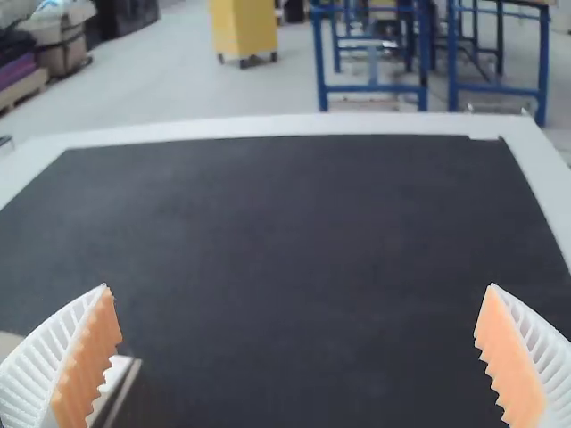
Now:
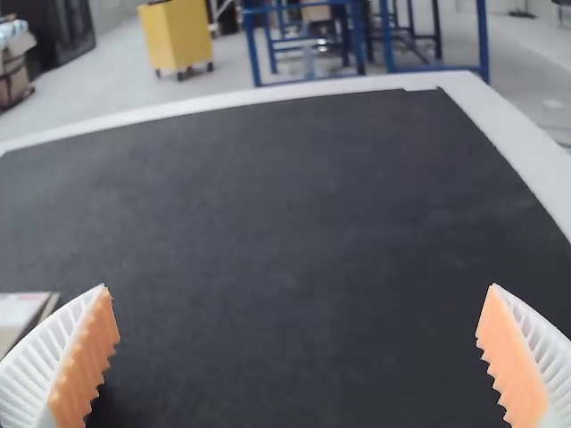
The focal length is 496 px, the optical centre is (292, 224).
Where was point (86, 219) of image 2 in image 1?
[146, 250]
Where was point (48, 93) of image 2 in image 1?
[106, 64]
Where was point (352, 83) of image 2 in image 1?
[417, 120]
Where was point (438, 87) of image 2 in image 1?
[500, 138]
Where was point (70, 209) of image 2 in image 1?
[130, 234]
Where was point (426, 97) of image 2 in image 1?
[489, 149]
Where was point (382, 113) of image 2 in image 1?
[443, 164]
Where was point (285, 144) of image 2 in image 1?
[347, 190]
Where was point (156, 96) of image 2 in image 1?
[217, 81]
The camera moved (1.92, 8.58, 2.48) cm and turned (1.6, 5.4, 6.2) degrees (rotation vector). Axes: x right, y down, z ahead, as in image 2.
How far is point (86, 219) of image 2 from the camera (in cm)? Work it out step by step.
In image 1: (146, 250)
Lens distortion: too large to triangulate
Depth ≈ 61.0 cm
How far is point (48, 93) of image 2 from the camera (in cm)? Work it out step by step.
In image 1: (106, 64)
Lens distortion: too large to triangulate
Depth ≈ 530.6 cm
